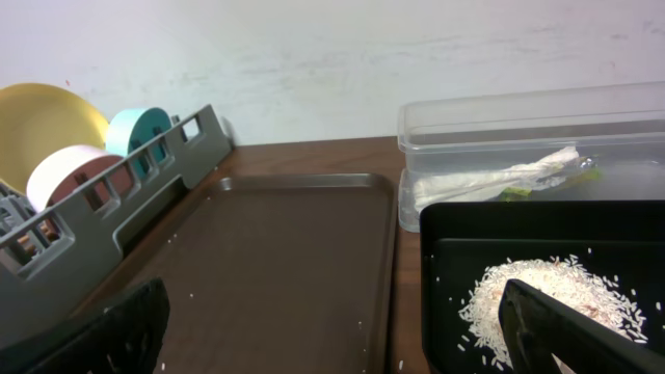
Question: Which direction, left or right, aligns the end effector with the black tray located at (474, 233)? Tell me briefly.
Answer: My answer: right.

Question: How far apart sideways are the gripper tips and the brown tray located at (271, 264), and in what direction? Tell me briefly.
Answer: Estimate: 6.4 centimeters to the left.

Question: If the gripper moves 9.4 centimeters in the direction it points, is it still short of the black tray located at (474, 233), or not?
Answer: Yes.

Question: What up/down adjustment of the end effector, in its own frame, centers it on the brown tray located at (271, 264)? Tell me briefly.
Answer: Move 15.7 centimeters down.

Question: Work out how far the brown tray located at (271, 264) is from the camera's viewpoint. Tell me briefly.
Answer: Approximately 36.4 centimeters.

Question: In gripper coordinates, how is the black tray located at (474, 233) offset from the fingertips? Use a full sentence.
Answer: You'd move 14.7 centimeters to the right, 11.7 centimeters down and 22.4 centimeters forward.

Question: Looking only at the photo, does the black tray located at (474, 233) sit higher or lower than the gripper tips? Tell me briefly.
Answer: The black tray located at (474, 233) is higher in the photo.

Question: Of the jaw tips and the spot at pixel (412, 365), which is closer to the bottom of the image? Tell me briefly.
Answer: The spot at pixel (412, 365) is closer to the bottom edge than the jaw tips.

